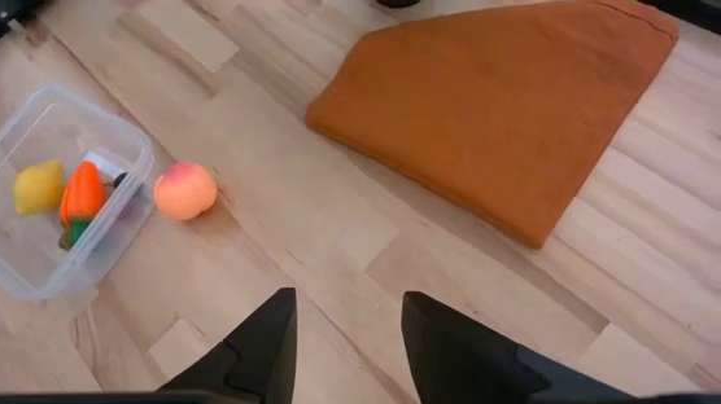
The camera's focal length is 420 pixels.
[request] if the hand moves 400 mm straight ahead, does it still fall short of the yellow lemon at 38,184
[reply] no
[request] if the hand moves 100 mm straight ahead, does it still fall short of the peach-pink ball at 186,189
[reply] yes
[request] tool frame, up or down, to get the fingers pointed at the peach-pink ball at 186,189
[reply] In the gripper frame, the vertical direction toward the peach-pink ball at 186,189 is down.
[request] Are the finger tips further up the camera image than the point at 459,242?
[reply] No.
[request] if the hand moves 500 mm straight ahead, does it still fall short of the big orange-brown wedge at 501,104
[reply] no
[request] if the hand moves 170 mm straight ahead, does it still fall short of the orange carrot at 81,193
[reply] yes
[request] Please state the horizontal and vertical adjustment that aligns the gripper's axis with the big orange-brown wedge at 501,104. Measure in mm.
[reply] You'd move 158 mm to the right and 36 mm up.
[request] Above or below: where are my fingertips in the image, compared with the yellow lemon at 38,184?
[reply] The fingertips appear below the yellow lemon at 38,184 in the image.
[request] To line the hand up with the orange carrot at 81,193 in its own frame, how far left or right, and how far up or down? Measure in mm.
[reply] The in-plane displacement from the gripper axis to the orange carrot at 81,193 amounts to 217 mm to the left and 42 mm down.
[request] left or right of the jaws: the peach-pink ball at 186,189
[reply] Left, judging by the image.
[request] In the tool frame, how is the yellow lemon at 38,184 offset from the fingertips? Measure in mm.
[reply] The fingertips will meet the yellow lemon at 38,184 after a gripper-frame move of 271 mm to the left, 39 mm down and 302 mm forward.
